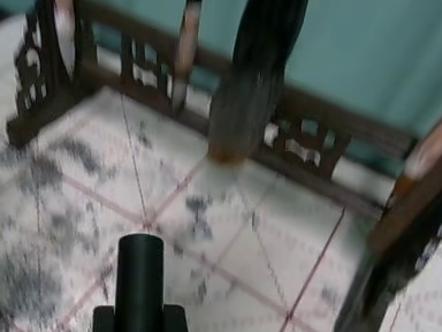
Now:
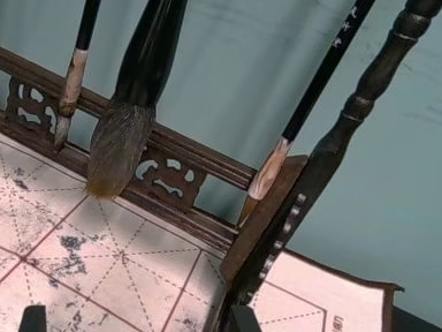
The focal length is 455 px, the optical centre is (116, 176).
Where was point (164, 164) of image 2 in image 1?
[297, 127]
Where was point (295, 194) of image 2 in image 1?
out of view
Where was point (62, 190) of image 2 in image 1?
[186, 145]
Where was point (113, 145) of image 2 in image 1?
[234, 117]
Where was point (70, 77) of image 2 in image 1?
[183, 41]
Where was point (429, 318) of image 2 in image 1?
out of view
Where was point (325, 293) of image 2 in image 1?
out of view
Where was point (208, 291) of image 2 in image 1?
[352, 257]
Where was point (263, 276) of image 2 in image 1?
[420, 264]
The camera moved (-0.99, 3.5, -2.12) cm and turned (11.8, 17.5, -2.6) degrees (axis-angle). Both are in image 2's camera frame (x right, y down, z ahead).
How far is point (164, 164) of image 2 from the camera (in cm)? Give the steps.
Match in image 1: (297, 127)
Lens distortion: small
With the camera's turn undone = (297, 127) rotated by (-11.8, -17.5, 2.6) degrees = (149, 227)
Shift in y = 227 - 164 = 63 px
Pixels from centre = 227 - 176 = 51 px
Depth = (focal length × move down - pixels from centre × move ahead) / shift = (455 × 3.5 - 51 × (-2.12)) / 63 = (1592.5 - (-108.12)) / 63 = 1700.62 / 63 = 27.0 cm
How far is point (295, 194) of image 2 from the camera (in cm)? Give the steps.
Match in image 1: out of view, so can't triangulate
Depth by eye ≈ 23.8 cm
